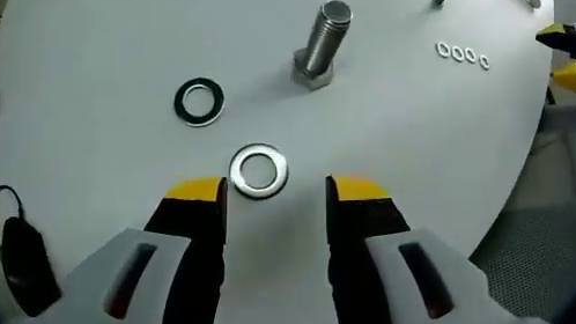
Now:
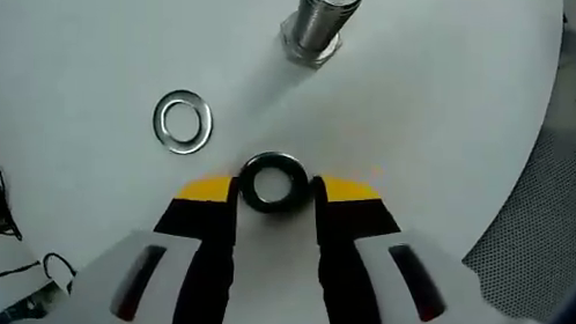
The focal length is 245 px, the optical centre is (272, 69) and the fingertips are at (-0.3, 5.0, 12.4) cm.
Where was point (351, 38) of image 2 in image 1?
[343, 76]
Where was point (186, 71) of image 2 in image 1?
[208, 66]
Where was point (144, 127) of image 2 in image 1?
[166, 99]
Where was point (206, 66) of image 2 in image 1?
[224, 66]
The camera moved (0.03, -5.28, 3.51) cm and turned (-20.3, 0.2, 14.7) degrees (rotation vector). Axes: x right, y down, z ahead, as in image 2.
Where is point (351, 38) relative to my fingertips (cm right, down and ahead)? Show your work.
Same point in image 1: (343, 76)
Lens distortion: small
Corrected for the turn = (343, 76) rotated by (20.3, -0.2, -14.7) degrees = (335, -33)
Parallax in y = -33 - 38 = -71 px
Pixels from centre = -33 - 69 = -102 px
Depth = (focal length · move down - pixels from centre · move ahead) / parallax = (245 · (-5.28) - (-102) · 3.51) / (-71) = (-1293.6 - (-358.02)) / (-71) = -935.58 / (-71) = 13.2 cm
Right of the camera ≈ 4.4 cm
Down from the camera ≈ -1.7 cm
From the fingertips = (right, down, depth) - fingertips = (4.4, -1.7, 13.2) - (-0.3, 5.0, 12.4) = (4.7, -6.7, 0.8) cm
Between the fingers? no
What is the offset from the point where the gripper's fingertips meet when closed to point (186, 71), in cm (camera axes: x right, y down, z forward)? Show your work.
Same point in image 1: (208, 66)
Lens distortion: small
Corrected for the turn = (208, 66) rotated by (20.3, -0.2, -14.7) degrees = (193, -6)
Parallax in y = -6 - 71 = -77 px
Pixels from centre = -6 - 69 = -75 px
Depth = (focal length · move down - pixels from centre · move ahead) / parallax = (245 · (-5.28) - (-75) · 3.51) / (-77) = (-1293.6 - (-263.25)) / (-77) = -1030.35 / (-77) = 13.4 cm
Right of the camera ≈ -4.9 cm
Down from the camera ≈ 0.1 cm
From the fingertips = (right, down, depth) - fingertips = (-4.9, 0.1, 13.4) - (-0.3, 5.0, 12.4) = (-4.6, -4.9, 1.0) cm
Between the fingers? no
